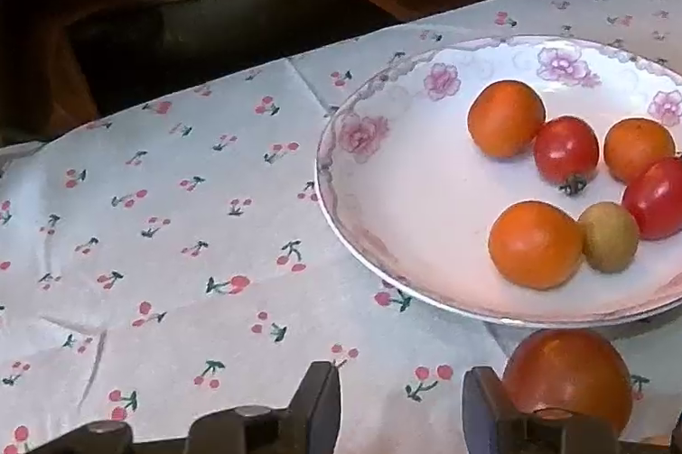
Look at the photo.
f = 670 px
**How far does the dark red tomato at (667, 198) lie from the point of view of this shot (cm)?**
Approx. 25 centimetres.

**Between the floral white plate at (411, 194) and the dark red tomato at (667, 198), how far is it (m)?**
Approx. 0.11 metres.

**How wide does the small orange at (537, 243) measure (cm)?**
Approx. 4 centimetres.

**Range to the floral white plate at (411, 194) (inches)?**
Approx. 11 inches.

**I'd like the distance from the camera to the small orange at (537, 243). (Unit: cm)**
Approx. 23 centimetres.

